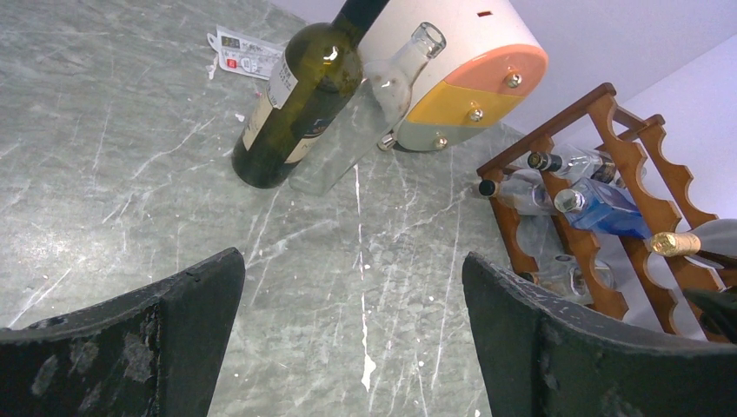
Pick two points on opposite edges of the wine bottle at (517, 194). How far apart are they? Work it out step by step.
Real span ~ 7.8 cm
Opposite edges: (517, 170), (517, 211)
Span in the image = 211 - 170 = 41 px
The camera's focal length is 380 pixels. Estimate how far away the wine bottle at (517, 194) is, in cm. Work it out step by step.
Distance from the camera = focal length * real span / span in the image = 380 * 7.8 / 41 = 72.3 cm
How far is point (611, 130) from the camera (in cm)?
56.8
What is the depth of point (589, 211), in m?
0.54
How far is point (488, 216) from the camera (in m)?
0.71
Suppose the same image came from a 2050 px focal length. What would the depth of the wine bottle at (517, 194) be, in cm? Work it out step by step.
Distance from the camera = focal length * real span / span in the image = 2050 * 7.8 / 41 = 390.0 cm
